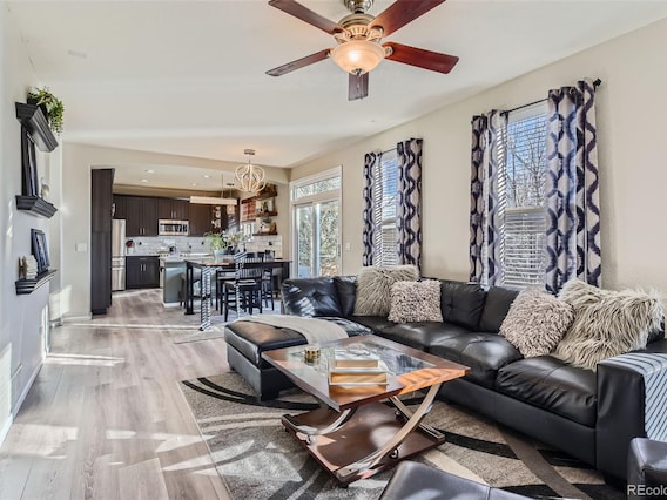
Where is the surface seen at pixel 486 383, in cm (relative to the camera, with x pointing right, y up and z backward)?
(102, -89, -262)

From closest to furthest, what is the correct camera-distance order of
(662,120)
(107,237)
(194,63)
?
(662,120) → (194,63) → (107,237)

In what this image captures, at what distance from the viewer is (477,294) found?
3.57m

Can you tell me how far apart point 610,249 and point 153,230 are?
33.8 ft

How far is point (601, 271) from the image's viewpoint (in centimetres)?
309

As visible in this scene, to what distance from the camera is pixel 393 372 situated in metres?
2.22

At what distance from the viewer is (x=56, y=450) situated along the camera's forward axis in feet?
7.52

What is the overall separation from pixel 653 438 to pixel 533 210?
2.15 meters

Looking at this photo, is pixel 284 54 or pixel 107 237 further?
pixel 107 237

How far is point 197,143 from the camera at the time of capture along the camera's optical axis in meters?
6.03

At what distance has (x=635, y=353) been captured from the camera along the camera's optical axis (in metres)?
2.19

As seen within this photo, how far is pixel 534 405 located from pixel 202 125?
4.72 meters

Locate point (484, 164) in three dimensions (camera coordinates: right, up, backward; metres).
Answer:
(1.51, 0.85, -3.93)

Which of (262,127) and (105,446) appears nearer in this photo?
(105,446)

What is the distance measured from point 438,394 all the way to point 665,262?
72.4 inches

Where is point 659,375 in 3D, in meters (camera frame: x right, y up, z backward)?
(1.63, -0.63, -1.98)

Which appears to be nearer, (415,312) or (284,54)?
(284,54)

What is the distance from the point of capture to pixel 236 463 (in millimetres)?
2166

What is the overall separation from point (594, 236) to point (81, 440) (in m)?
3.88

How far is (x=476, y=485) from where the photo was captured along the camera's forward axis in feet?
4.43

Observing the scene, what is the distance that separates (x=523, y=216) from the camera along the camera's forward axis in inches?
147

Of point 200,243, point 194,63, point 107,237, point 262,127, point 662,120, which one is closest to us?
point 662,120

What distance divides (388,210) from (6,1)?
4282 millimetres
